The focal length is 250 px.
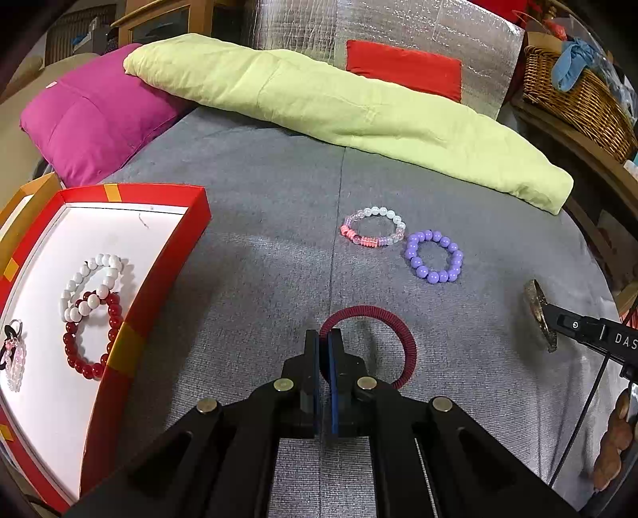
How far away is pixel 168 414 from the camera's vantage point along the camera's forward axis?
0.095 metres

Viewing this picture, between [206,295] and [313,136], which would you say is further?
[313,136]

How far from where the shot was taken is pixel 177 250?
0.140 meters

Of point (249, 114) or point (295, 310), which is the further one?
point (249, 114)

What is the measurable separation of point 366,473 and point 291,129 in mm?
387

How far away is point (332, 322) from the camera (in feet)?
0.406

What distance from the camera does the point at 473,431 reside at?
1.93 inches

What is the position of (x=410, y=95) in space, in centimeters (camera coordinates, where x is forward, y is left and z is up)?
(29.4, -14.7, 28.5)

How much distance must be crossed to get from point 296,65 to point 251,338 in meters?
0.360

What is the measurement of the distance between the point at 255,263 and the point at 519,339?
0.711 ft

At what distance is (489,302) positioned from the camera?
0.165 meters

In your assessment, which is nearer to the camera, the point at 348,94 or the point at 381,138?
the point at 348,94

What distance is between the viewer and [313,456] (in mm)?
95

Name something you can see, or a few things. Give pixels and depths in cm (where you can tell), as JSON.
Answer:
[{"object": "white bead bracelet", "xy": [90, 285]}, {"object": "dark red corded bangle", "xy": [403, 335]}, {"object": "long lime-green pillow", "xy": [339, 108], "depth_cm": 27.2}, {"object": "magenta cushion", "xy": [92, 116]}, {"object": "red bead bracelet", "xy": [90, 339]}, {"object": "red box", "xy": [160, 263], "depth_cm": 12.1}]

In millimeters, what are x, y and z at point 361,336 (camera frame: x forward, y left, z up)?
(141, -26, -38)

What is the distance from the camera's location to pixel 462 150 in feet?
1.012

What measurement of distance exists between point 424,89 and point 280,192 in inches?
28.60

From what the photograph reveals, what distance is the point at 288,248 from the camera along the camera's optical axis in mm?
181
